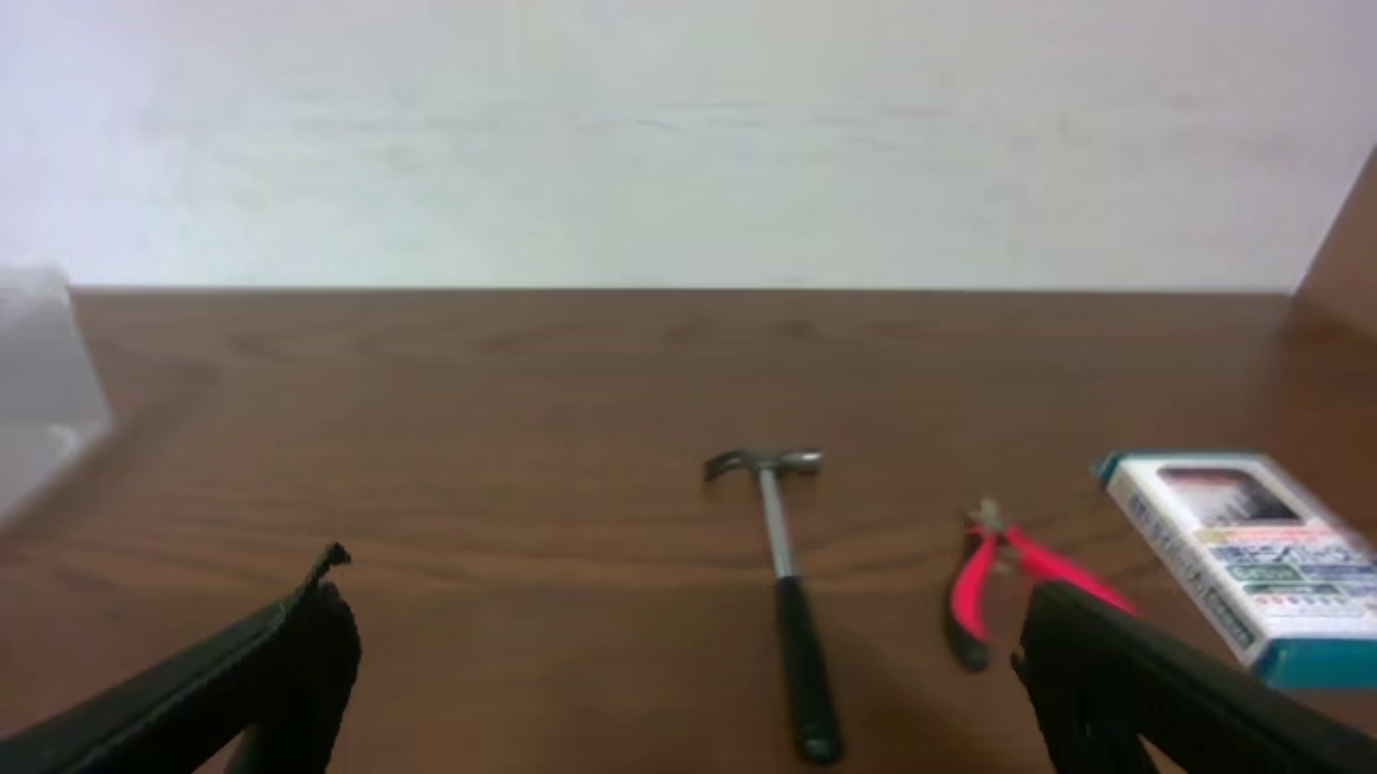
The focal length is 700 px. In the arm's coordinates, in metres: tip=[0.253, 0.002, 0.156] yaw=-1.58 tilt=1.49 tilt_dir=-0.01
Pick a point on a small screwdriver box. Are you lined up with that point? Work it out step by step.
Small screwdriver box: at (1270, 562)
Going straight down, the gripper lands: below the image
Offset right in the image ≈ 0.253 m
Offset up in the image ≈ 0.164 m
Image right, in the arm's axes = (cos(yaw), sin(yaw)) = (cos(-1.58), sin(-1.58)) = (-0.009, -1.000)
Image up, in the arm's axes = (-sin(yaw), cos(yaw)) = (1.000, -0.009)
Move = offset right * image right + offset up * image up = 0.253 * (-0.009, -1.000) + 0.164 * (1.000, -0.009) = (0.162, -0.254) m
Target = tip + move = (0.253, 0.002) + (0.162, -0.254) = (0.415, -0.252) m
Distance to move = sqrt(0.162^2 + (-0.254)^2) = 0.301 m
Lined up (within 0.02 m)? 0.301 >= 0.02, so no
